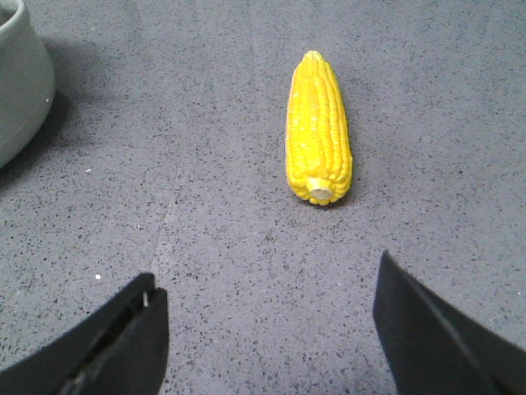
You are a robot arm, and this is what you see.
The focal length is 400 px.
- Planning a pinch grasp on the corn located at (x=316, y=141): how wide is it, in cm?
- 4.8 cm
- what is distance of the corn located at (x=316, y=141) to the camera
(Unit: cm)
- 30.0 cm, roughly.
